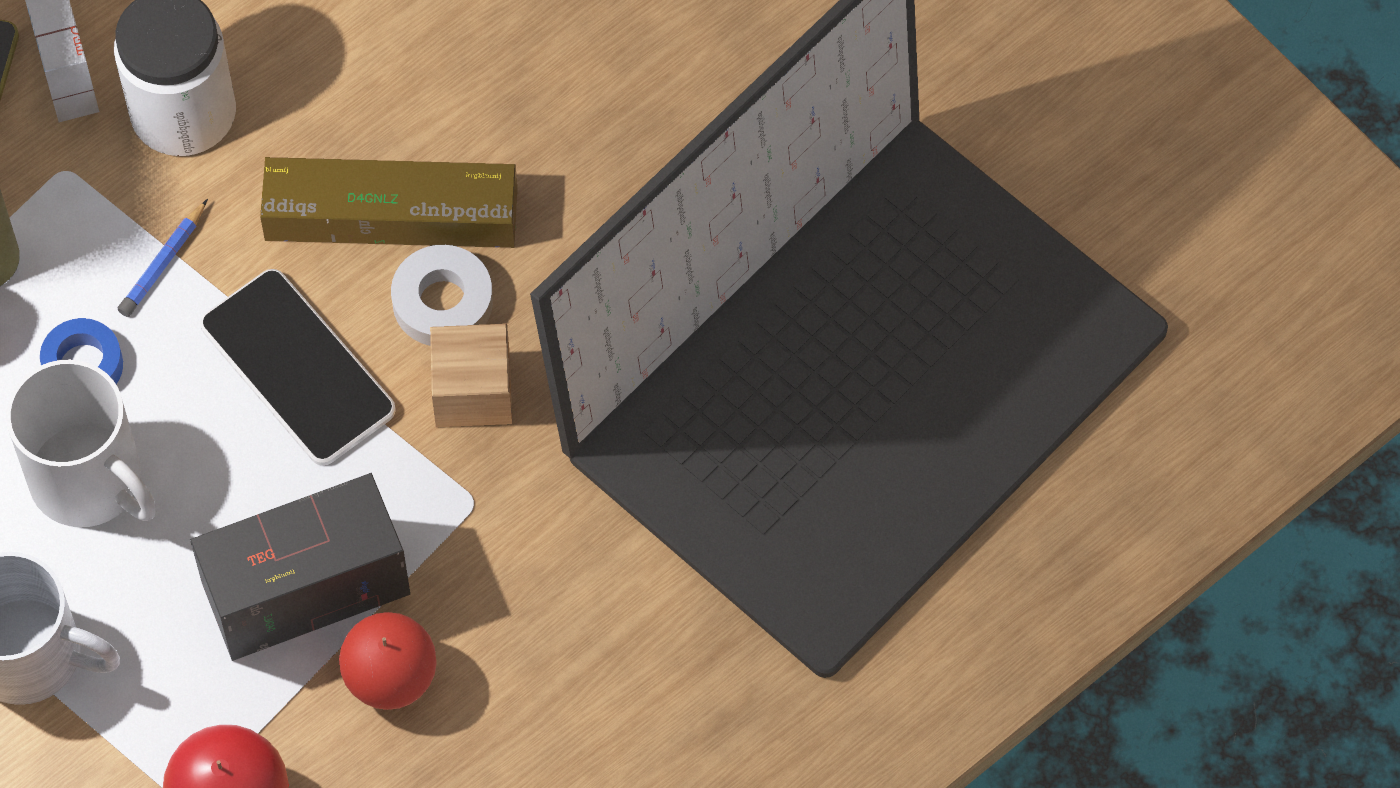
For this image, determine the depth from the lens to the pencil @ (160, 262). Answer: 3.03 m.
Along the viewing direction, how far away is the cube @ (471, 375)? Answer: 2.95 m.
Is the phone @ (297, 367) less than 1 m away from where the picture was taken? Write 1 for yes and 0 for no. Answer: 0
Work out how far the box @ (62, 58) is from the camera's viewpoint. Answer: 3.02 m.
